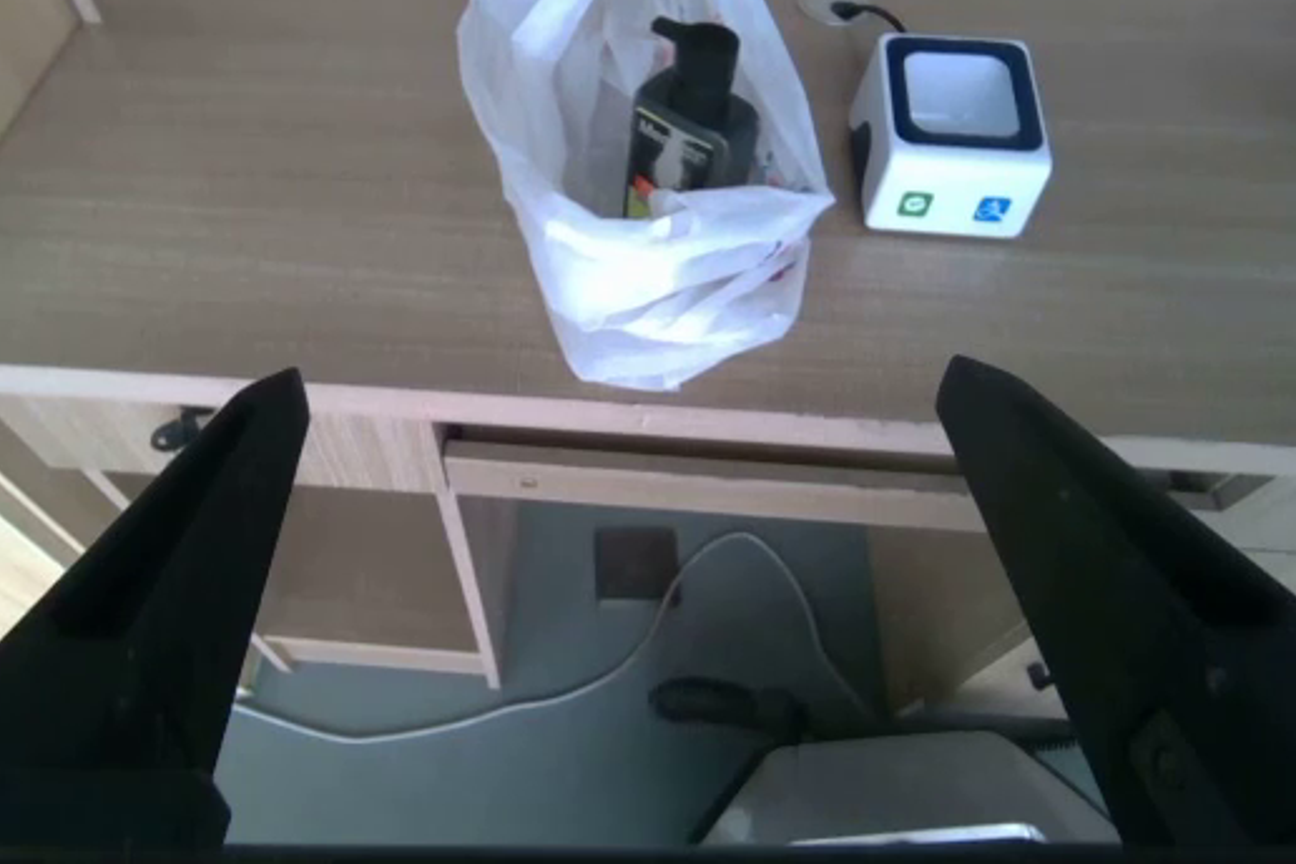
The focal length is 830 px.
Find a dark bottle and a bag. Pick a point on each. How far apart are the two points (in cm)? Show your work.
Dark bottle: pixel (696, 124), depth ~ 42.2 cm
Bag: pixel (674, 290), depth ~ 39.8 cm
Offset in the image plane ~ 9.0 cm
Depth offset = 42.2 - 39.8 = 2.4 cm
Distance = sqrt(offset in the image plane**2 + depth offset**2) = sqrt(9.0**2 + 2.4**2) = 9.3 cm
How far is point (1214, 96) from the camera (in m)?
0.597
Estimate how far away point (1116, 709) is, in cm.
9.1
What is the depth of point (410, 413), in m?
0.463
